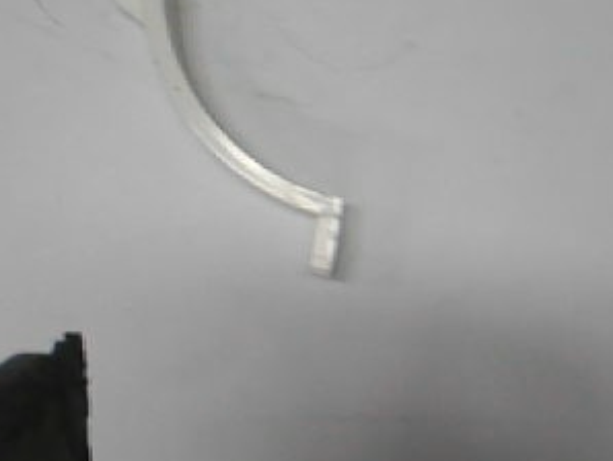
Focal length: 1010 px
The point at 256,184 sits 281 millimetres from the camera.
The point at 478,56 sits 281 millimetres from the camera.
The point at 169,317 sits 280 millimetres from the camera.
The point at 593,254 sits 274 millimetres from the camera.
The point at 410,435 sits 273 millimetres from the camera.
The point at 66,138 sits 286 millimetres from the camera.
